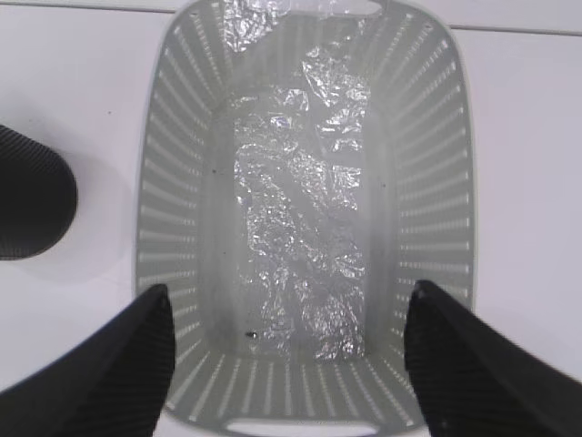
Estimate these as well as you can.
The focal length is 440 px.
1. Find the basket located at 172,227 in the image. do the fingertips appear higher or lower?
lower
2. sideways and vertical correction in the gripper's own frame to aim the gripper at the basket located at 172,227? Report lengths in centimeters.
6.3 centimeters to the left / 4.4 centimeters down
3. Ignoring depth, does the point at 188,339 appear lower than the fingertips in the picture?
yes
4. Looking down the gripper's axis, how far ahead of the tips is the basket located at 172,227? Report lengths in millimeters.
126 millimeters
